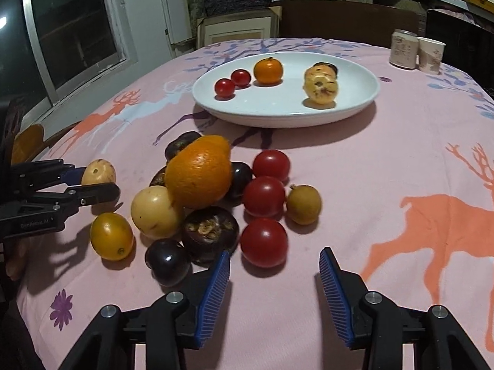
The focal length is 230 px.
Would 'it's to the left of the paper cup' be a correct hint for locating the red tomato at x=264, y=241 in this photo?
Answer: yes
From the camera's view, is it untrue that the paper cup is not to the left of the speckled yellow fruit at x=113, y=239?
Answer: no
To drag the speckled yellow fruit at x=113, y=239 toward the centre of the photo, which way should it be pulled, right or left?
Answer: right
